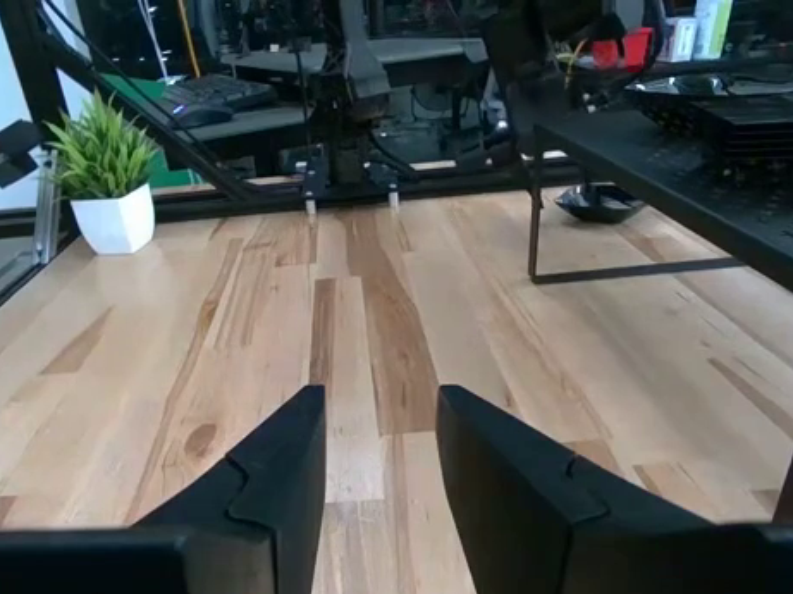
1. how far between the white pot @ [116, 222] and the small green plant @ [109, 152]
Looks like 7.7 cm.
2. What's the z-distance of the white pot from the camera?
Depth: 61.9 cm.
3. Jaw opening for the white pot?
8.1 cm, roughly.
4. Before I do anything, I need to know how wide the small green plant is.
I'd put it at 10.2 cm.
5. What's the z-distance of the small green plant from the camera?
I'd say 58.3 cm.
